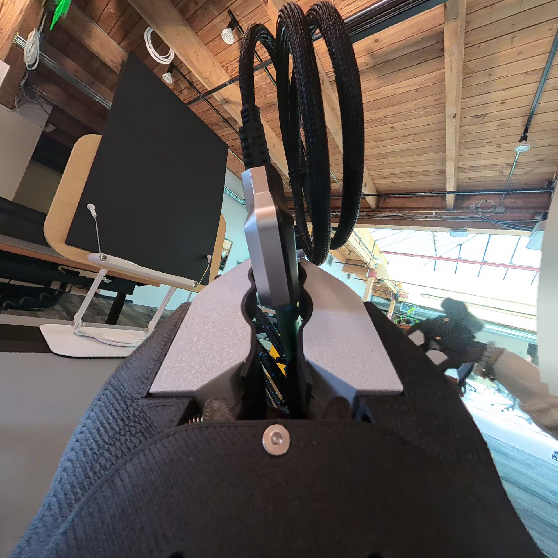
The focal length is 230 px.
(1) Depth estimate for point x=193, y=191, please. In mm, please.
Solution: 577 mm.
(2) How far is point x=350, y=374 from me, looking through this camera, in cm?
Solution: 6.6 cm.
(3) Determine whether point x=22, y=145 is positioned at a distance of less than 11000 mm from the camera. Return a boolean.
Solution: True
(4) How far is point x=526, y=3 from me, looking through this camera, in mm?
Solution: 1678 mm.
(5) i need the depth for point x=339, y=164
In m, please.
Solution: 4.046 m.
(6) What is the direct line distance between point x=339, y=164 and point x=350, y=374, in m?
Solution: 4.571 m.
